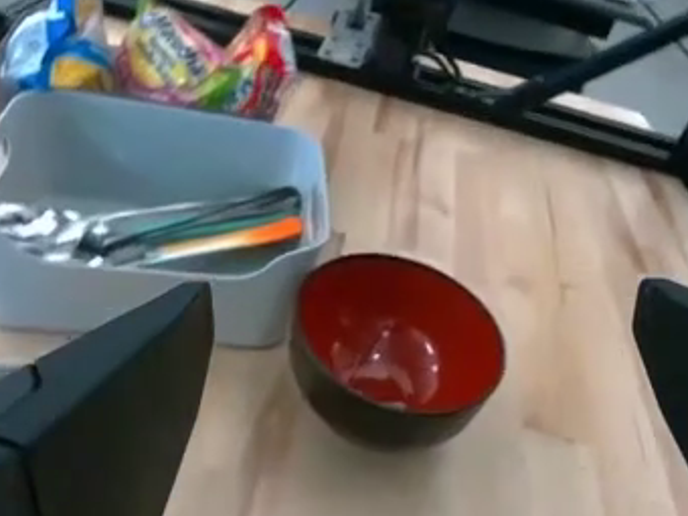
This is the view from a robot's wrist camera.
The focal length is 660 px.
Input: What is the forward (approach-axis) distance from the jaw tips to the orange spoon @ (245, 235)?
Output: ~295mm
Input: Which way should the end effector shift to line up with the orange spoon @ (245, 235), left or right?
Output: left
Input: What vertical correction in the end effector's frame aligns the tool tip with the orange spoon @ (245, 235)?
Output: down 117mm
